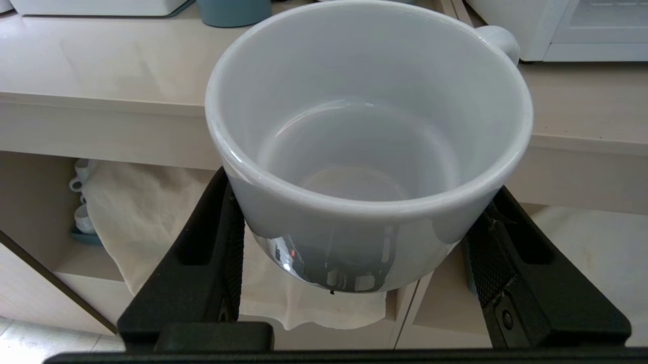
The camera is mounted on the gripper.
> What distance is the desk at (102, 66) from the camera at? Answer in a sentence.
It's 415 mm away.
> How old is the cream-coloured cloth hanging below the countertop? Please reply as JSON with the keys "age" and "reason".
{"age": null, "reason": "The cloth's age can't be told from a photo."}
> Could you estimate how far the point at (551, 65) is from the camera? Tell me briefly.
Close to 398 mm.
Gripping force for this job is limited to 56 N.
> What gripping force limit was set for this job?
The gripping force limit is 56 N.
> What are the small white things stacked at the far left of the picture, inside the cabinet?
White cups
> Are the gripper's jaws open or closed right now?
Partly open, around a mug
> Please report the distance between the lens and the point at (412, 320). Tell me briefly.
Roughly 648 mm from the viewpoint.
